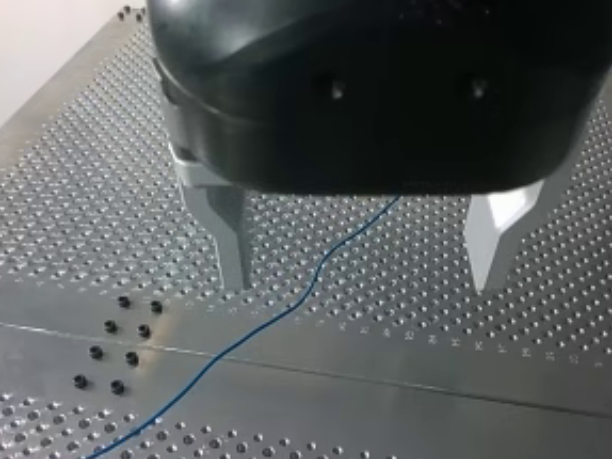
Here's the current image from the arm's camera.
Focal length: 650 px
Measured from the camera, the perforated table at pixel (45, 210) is 69 cm away.
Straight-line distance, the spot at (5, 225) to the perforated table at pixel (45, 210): 4 cm.
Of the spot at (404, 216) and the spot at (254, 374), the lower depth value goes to the spot at (254, 374).
